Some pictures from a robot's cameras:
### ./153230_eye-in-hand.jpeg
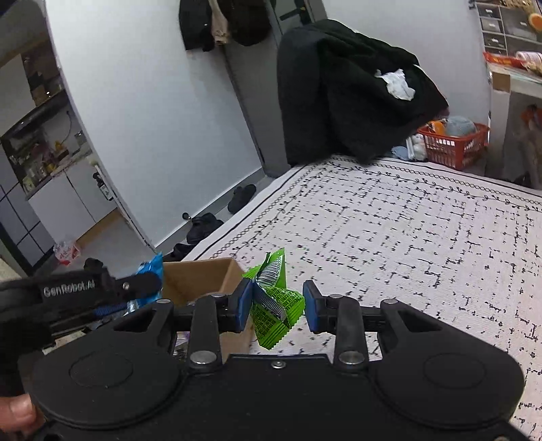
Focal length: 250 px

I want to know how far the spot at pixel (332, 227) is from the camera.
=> Estimated at 44.7 centimeters.
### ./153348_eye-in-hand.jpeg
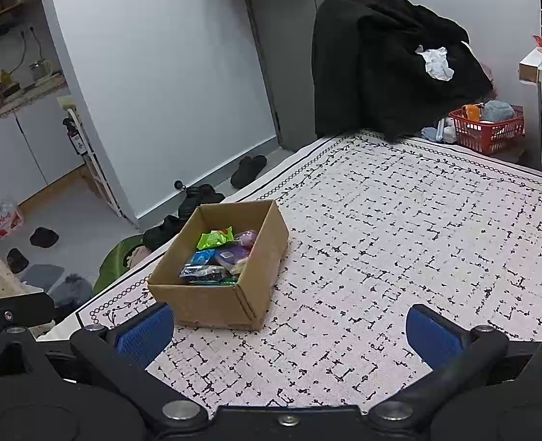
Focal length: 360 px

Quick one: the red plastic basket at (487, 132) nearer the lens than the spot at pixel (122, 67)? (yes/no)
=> Yes.
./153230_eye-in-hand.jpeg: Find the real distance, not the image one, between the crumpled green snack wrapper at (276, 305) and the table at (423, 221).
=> About 35.1 centimeters.
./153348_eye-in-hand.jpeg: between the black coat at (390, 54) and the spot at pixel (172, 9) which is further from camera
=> The spot at pixel (172, 9) is the farther one.
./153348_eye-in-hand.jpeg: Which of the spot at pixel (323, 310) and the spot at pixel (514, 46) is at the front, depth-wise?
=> I'd say the spot at pixel (323, 310).
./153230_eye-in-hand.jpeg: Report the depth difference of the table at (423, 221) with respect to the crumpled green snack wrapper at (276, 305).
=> by 24.4 centimeters
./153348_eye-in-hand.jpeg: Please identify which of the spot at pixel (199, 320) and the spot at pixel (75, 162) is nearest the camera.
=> Going with the spot at pixel (199, 320).
